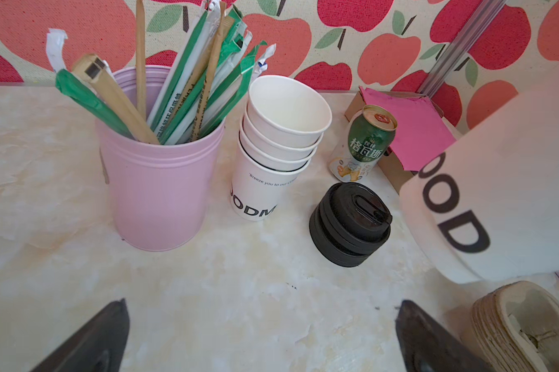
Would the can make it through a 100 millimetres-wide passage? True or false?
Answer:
True.
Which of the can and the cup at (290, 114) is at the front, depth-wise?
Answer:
The cup.
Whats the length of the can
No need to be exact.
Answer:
123 millimetres.
